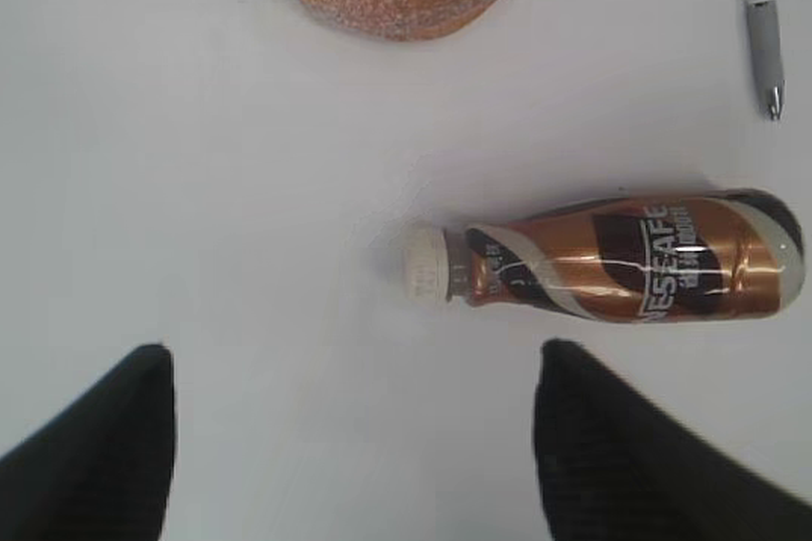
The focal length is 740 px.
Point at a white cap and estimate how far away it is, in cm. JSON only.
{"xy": [427, 256], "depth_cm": 31.9}
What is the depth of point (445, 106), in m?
0.351
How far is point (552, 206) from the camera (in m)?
0.357
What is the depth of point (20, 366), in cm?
35.3
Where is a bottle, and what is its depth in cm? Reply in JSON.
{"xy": [717, 256], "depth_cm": 30.6}
